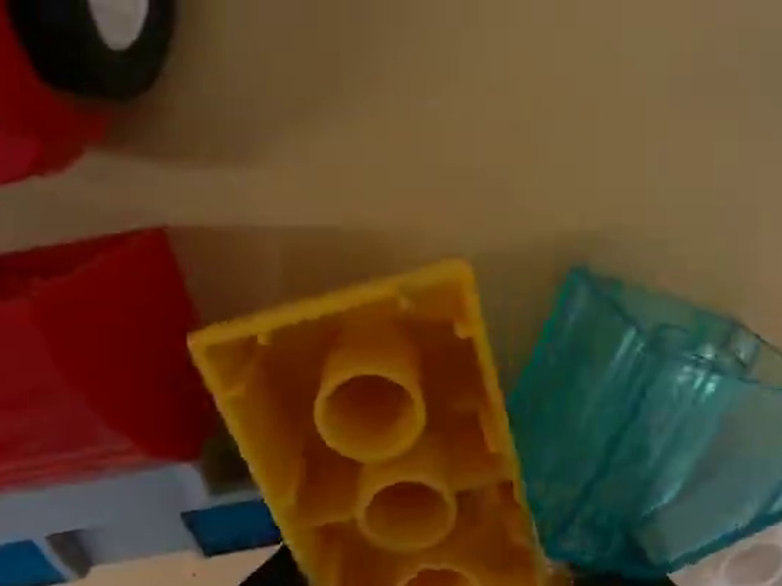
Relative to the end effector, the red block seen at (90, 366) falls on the left.
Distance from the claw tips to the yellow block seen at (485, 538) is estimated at 0.019 m.
